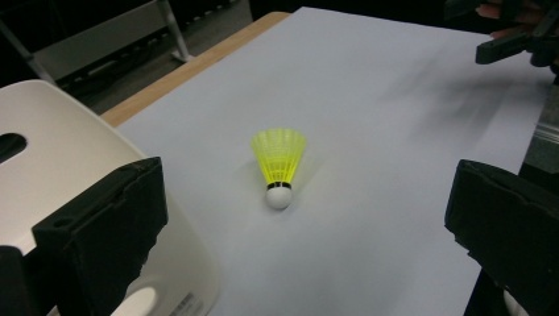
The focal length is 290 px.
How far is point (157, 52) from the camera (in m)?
2.085
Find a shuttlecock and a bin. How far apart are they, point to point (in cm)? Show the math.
Shuttlecock: at (280, 163), depth: about 30.7 cm
Bin: at (59, 144), depth: about 29.7 cm
Difference across the image: about 23.2 cm
Depth difference = 30.7 - 29.7 = 1.0 cm
Total distance = sqrt(difference across the image^2 + depth difference^2) = sqrt(23.2^2 + 1.0^2) = 23.2 cm
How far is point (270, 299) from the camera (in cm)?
24.9
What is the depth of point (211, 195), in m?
0.334
